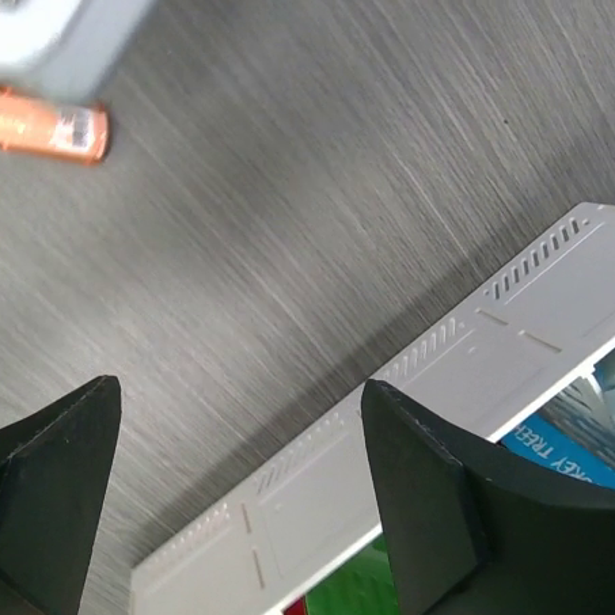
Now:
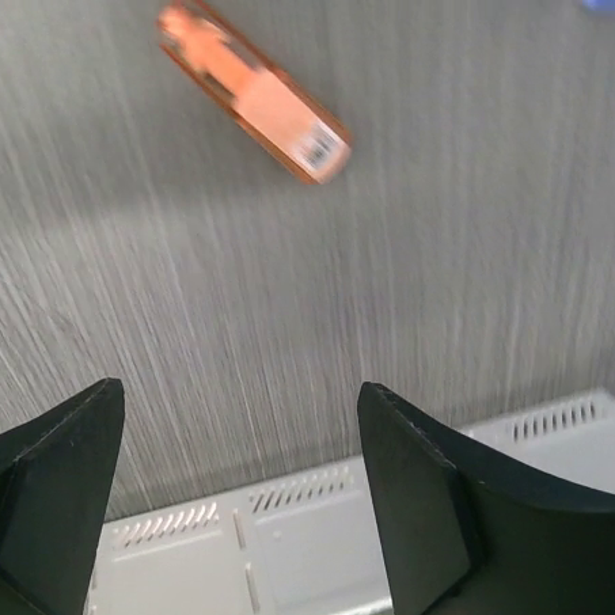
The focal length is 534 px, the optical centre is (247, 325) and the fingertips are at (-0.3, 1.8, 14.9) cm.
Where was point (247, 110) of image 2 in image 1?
out of view
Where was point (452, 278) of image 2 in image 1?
[311, 176]
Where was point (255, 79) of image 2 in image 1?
out of view
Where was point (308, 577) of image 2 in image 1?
[307, 534]
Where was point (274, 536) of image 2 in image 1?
[276, 509]
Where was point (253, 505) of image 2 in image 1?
[257, 489]
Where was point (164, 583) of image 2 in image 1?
[187, 596]
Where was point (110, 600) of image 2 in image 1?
out of view
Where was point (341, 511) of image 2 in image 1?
[333, 458]
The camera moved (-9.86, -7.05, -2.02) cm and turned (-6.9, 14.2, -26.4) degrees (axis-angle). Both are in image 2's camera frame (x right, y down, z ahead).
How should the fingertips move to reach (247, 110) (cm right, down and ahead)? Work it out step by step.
Match in image 1: out of view, so can't triangulate
Depth ≈ 19.7 cm
Right of the camera = (x - centre x) * depth / focal length = (247 - 247) * 19.7 / 534 = 0.0 cm
Down from the camera = (y - centre y) * depth / focal length = (110 - 325) * 19.7 / 534 = -7.9 cm
Offset = (right, down, depth) - fingertips = (0.0, -7.9, 19.7) - (-0.3, 1.8, 14.9) = (0.3, -9.7, 4.8) cm
Between the fingers? no
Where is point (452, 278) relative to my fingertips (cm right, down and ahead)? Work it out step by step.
Match in image 1: (311, 176)
Lens distortion: small
Without the rotation = (311, 176) rotated by (6.9, -14.2, 26.4) degrees = (259, 124)
Shift in x = 259 - 452 = -193 px
Pixels from centre = 259 - 247 = 12 px
Depth = (focal length * move right - pixels from centre * move ahead) / shift = (534 * (-9.86) - 12 * (-2.02)) / (-193) = (-5265.24 - (-24.24)) / (-193) = -5241 / (-193) = 27.2 cm
Right of the camera = (x - centre x) * depth / focal length = (452 - 247) * 27.2 / 534 = 10.4 cm
Down from the camera = (y - centre y) * depth / focal length = (278 - 325) * 27.2 / 534 = -2.4 cm
Offset = (right, down, depth) - fingertips = (10.4, -2.4, 27.2) - (-0.3, 1.8, 14.9) = (10.7, -4.2, 12.3) cm
Between the fingers? no
